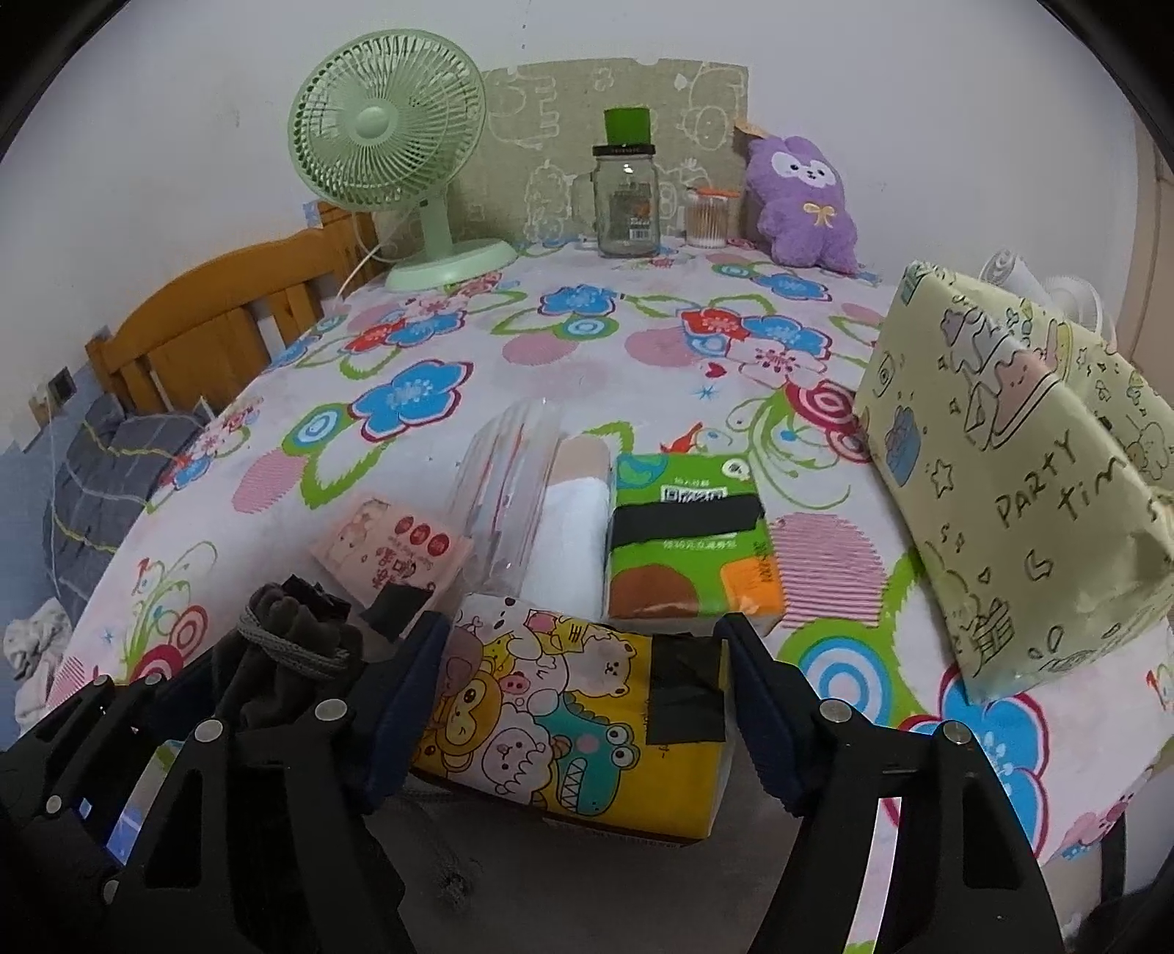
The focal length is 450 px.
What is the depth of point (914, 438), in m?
0.146
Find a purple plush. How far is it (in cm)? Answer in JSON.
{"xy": [805, 220], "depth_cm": 40.8}
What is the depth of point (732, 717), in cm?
9.0
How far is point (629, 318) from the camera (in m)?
0.325
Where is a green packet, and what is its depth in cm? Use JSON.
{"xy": [687, 564], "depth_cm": 13.1}
